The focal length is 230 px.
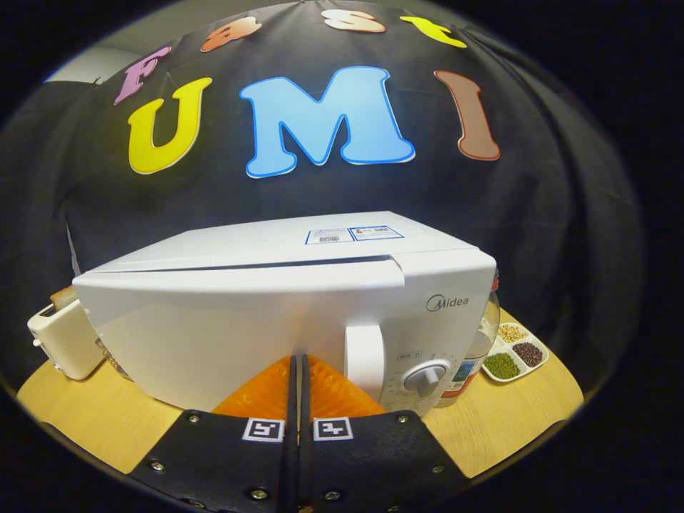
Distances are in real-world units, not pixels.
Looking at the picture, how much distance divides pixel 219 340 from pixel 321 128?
0.454 metres

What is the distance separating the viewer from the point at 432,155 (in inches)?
16.42

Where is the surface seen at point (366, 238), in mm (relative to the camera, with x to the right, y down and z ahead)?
(20, -17, 185)

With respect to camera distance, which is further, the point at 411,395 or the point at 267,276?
the point at 411,395

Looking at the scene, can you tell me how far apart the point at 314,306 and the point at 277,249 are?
0.227ft

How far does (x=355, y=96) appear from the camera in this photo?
0.377m

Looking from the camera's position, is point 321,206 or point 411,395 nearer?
point 411,395

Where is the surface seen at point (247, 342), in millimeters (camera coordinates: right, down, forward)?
(-57, 61, 127)

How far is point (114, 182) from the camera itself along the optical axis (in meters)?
0.403

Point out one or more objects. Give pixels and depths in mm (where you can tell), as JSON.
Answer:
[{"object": "round dial", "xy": [425, 377], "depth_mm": 145}, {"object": "white toaster", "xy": [63, 338]}, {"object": "bottle", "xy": [475, 356], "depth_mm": 180}, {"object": "door handle", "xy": [365, 360], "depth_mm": 109}, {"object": "wooden desk", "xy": [90, 413]}, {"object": "microwave", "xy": [283, 313], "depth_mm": 119}]

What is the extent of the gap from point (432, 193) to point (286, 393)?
468 millimetres

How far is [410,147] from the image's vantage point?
410mm

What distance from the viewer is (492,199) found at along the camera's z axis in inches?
17.52

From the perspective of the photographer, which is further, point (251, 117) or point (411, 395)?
point (251, 117)

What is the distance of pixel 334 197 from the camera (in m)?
0.448

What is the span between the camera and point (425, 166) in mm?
424

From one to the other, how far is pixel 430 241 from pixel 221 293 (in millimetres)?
145

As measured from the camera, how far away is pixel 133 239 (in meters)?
0.461
